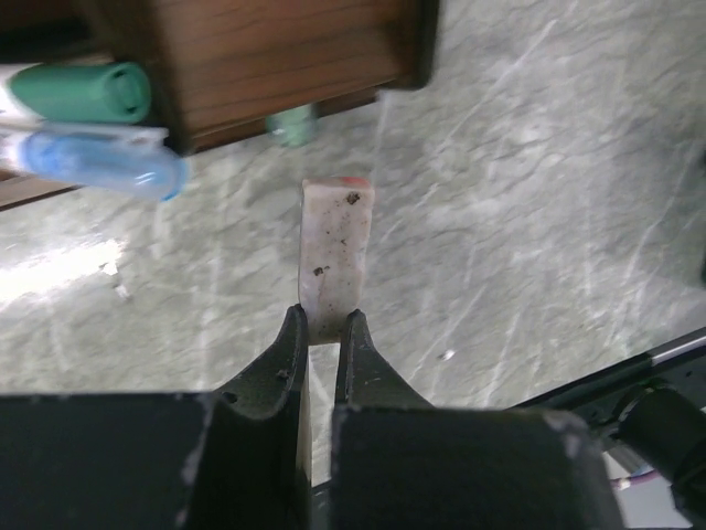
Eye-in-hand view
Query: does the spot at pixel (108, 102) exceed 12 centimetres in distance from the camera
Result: no
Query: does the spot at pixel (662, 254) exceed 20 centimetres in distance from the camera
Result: yes
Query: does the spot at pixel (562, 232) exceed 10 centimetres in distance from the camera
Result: yes
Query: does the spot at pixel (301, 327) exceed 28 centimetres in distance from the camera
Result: no
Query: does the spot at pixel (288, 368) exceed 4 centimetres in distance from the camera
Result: yes
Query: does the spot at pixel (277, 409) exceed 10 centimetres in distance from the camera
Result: no
